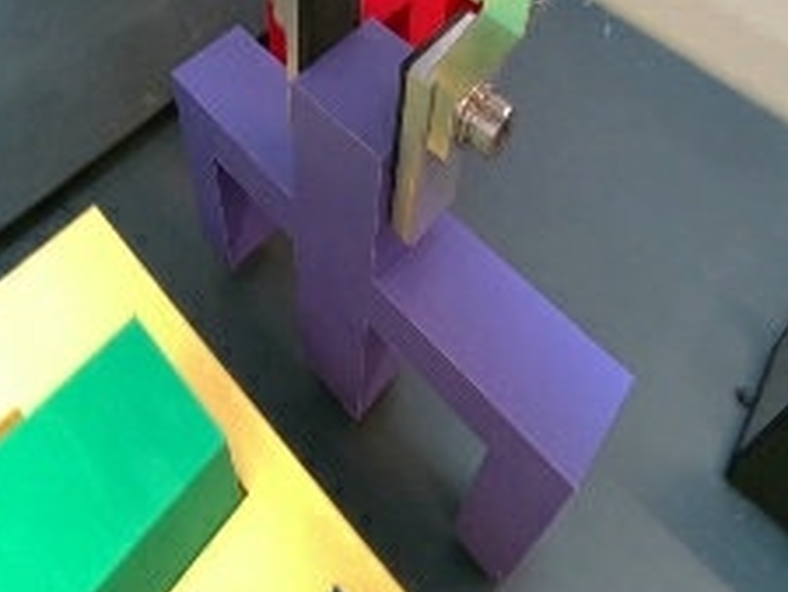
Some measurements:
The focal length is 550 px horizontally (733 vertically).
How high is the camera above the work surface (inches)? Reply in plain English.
The lens's height over the work surface is 7.7 in.
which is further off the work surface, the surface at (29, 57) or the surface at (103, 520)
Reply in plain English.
Of the surface at (29, 57) and the surface at (103, 520), the surface at (103, 520) is higher.
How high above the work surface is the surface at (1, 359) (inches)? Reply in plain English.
The surface at (1, 359) is 2.2 in above the work surface.
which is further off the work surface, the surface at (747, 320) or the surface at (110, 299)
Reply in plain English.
Of the surface at (747, 320) and the surface at (110, 299), the surface at (110, 299) is higher.
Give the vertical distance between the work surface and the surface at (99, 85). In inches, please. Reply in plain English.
Relative to the work surface, the height of the surface at (99, 85) is 1.0 in.
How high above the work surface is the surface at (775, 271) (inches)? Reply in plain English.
Relative to the work surface, the height of the surface at (775, 271) is 0.0 in.
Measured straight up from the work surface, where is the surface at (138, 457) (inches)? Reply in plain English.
The surface at (138, 457) is 3.2 in above the work surface.
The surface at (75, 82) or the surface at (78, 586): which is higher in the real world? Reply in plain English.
The one that's higher is the surface at (78, 586).
